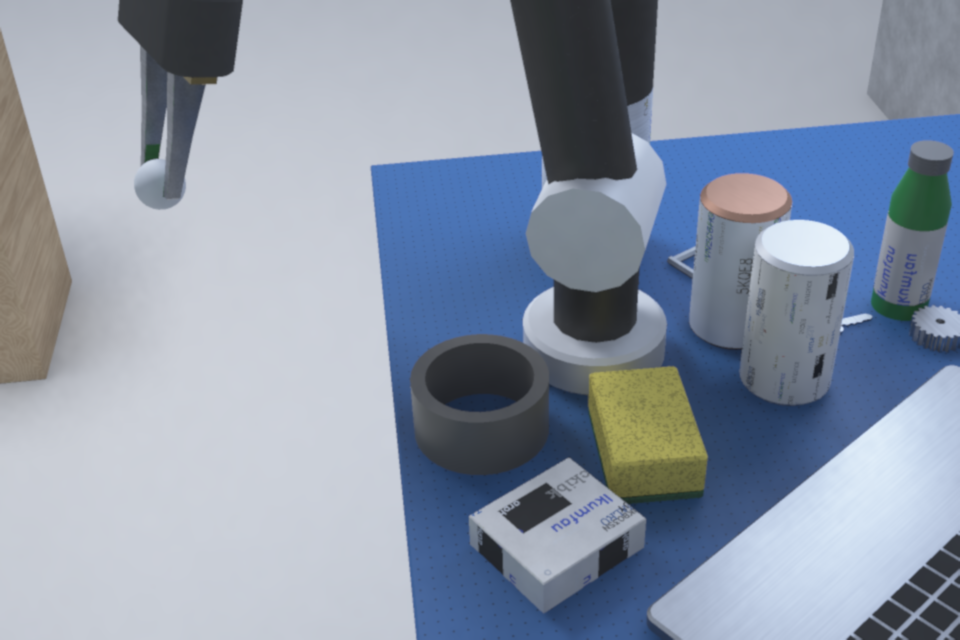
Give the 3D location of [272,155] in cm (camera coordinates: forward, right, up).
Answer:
(297.3, -50.9, 40.4)

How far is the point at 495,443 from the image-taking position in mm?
814

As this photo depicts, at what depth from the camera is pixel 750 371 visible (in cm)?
87.7

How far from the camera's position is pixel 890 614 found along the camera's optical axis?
27.85 inches

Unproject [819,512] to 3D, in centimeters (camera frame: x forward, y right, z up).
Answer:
(77.6, 21.7, -12.3)

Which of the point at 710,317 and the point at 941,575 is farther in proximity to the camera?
the point at 710,317

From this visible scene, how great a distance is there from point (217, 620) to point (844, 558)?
1275 millimetres

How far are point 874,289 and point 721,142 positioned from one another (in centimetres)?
28.8

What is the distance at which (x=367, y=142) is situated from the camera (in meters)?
3.011

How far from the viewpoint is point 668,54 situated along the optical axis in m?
3.367

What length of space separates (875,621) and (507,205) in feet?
1.762

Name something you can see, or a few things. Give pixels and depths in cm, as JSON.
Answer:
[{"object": "bottle", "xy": [914, 233], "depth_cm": 90.7}, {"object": "ball", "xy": [154, 185], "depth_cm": 93.6}]

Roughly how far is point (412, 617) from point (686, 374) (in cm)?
101.9

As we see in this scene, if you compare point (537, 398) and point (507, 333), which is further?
point (507, 333)

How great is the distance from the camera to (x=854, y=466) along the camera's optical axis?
808 millimetres

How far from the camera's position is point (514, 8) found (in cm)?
76.4

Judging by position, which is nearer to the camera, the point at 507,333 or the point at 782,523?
the point at 782,523

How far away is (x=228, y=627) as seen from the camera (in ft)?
5.924
